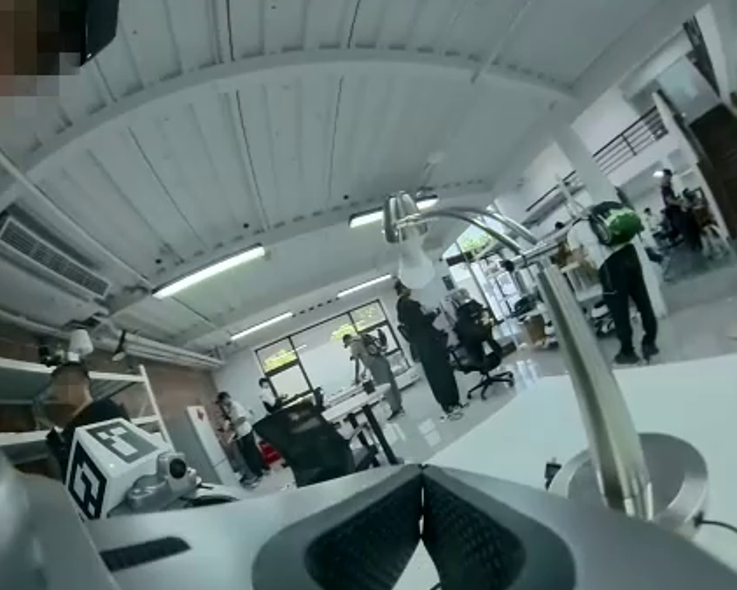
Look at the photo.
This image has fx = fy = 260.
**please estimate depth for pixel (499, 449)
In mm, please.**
344 millimetres.

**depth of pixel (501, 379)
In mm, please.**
2740 millimetres.

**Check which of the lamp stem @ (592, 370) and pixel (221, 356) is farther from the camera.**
Pixel (221, 356).

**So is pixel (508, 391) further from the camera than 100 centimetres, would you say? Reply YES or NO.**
YES.

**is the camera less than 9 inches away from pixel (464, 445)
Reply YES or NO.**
NO.

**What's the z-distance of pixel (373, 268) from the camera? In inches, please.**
180.5 inches.

